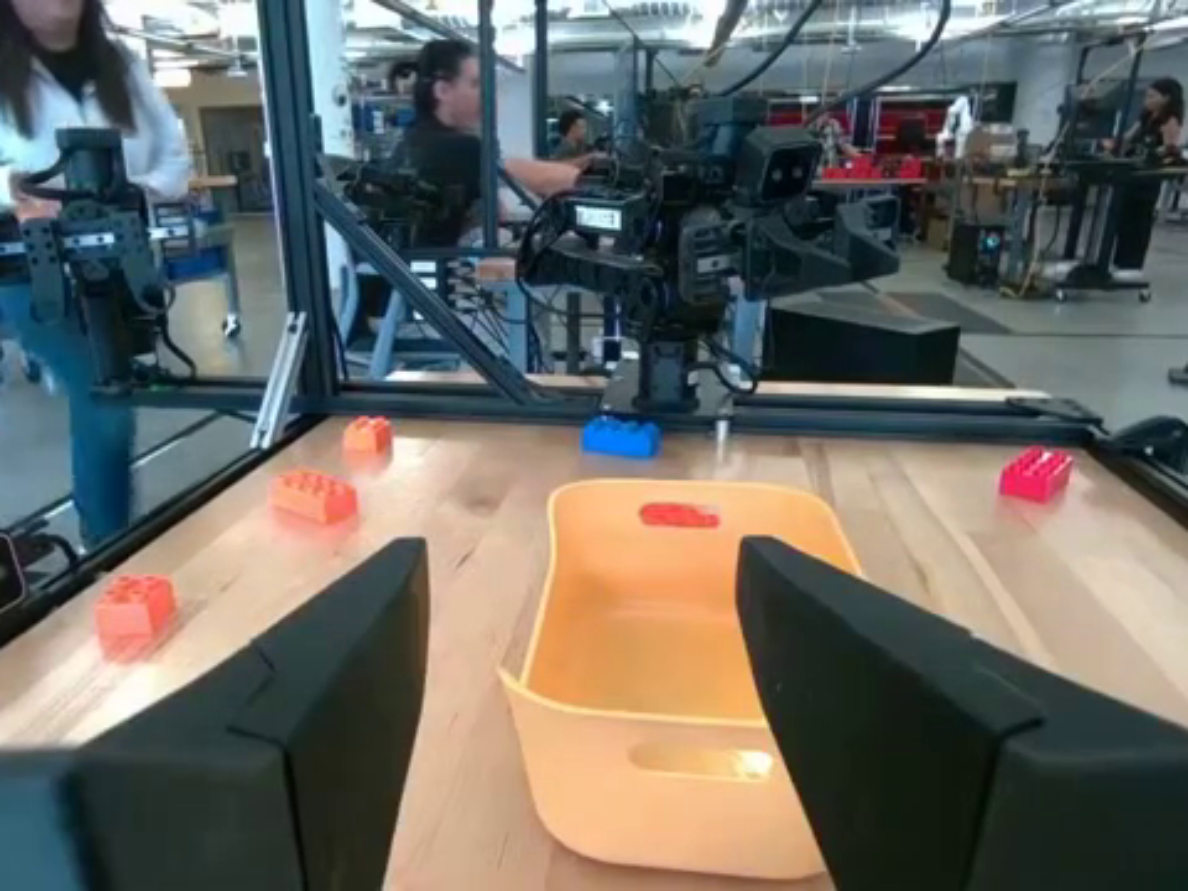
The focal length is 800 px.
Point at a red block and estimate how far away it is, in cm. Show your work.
Pixel: (1033, 481)
Opposite edges: (1005, 467), (1068, 481)
Apparent size = √((1068 − 1005)² + (481 − 467)²) = 65 px
Physical size ≈ 5.2 cm
Depth = focal length × physical size ÷ apparent size = 800 × 5.2 ÷ 65 = 64.0 cm
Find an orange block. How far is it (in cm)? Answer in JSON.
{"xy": [313, 493], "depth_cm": 61.1}
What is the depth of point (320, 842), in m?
0.063
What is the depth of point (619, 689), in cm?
38.8
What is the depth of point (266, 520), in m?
0.607
